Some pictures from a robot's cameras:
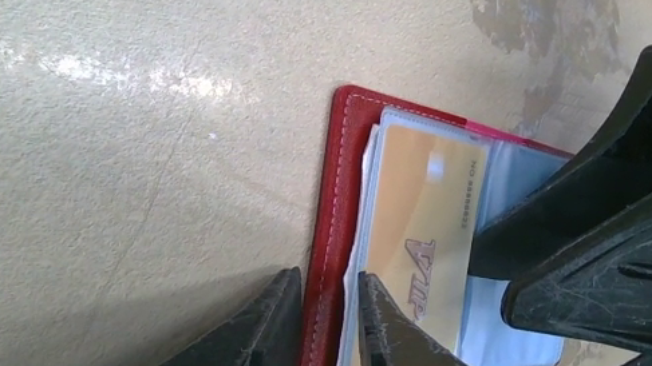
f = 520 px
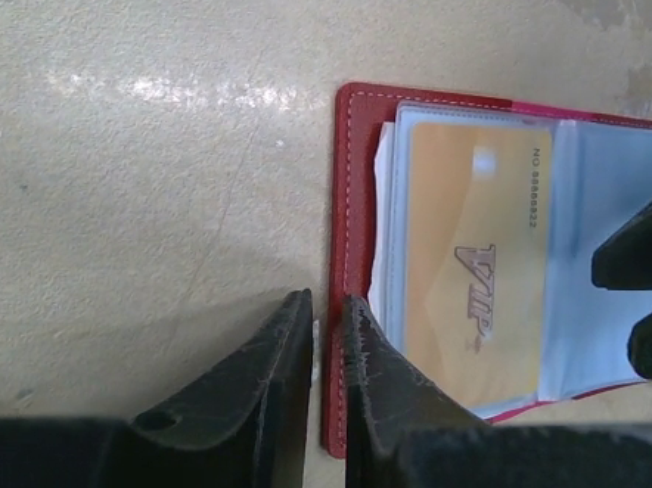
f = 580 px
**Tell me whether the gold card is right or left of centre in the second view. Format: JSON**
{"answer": "right"}

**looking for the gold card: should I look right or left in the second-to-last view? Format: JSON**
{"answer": "right"}

